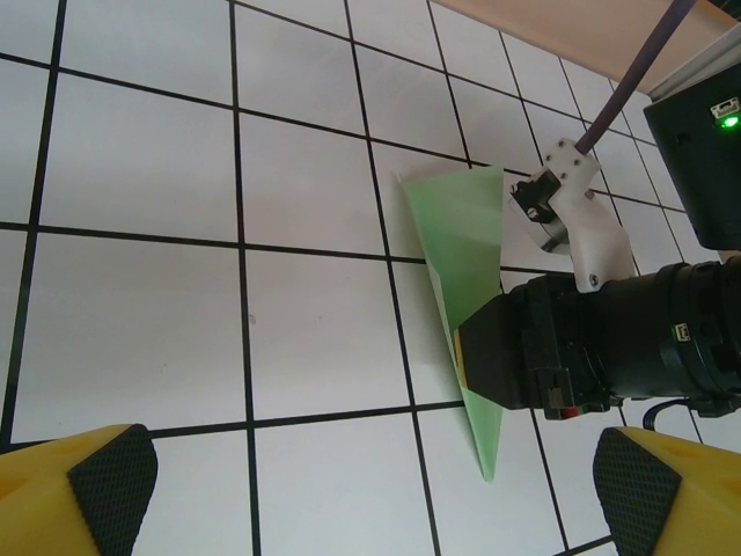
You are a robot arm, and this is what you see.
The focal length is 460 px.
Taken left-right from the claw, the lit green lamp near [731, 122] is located 11.2 centimetres right.
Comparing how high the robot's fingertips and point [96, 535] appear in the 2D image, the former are higher.
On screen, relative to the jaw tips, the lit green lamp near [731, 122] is higher.
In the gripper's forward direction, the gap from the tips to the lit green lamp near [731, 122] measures 8.1 centimetres.
